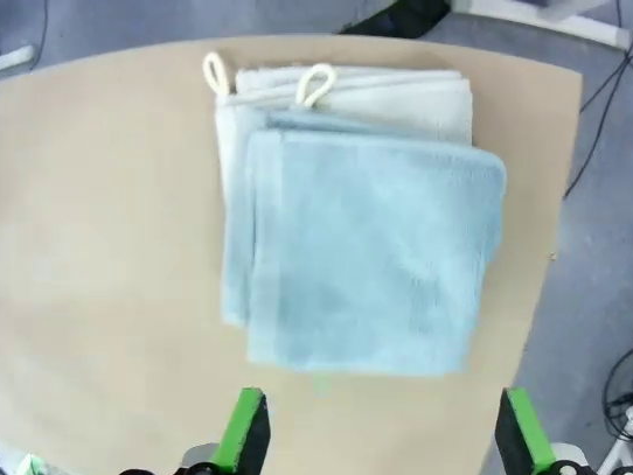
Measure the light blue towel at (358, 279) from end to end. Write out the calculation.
Real size ~ 16.0 cm
Endpoints: (351, 369), (372, 134)
Size in pixels = sqrt((372 - 351)**2 + (369 - 134)**2) = 236 px
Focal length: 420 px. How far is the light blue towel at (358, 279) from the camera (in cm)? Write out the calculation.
Depth = focal length * real size / size in pixels = 420 * 16.0 / 236 = 28.5 cm
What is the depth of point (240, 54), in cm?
26.5
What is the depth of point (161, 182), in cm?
31.3
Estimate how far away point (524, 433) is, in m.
0.11
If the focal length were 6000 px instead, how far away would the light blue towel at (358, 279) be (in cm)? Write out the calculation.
Depth = focal length * real size / size in pixels = 6000 * 16.0 / 236 = 406.8 cm
